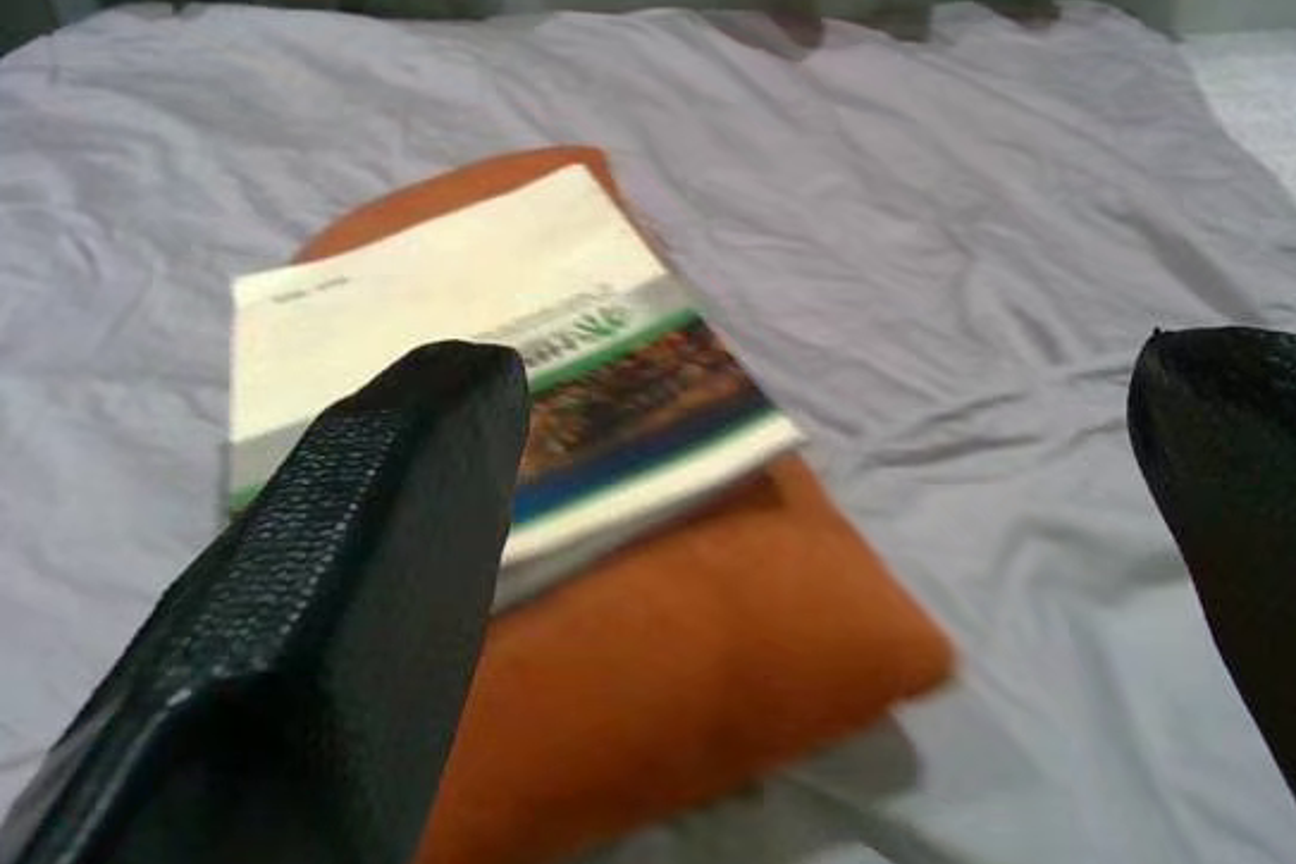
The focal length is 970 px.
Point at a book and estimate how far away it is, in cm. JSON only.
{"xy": [650, 418], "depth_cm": 36.9}
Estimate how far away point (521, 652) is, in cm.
30.9
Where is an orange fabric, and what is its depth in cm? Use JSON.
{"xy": [729, 645], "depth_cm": 31.3}
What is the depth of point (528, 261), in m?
0.481
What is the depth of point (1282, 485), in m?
0.076
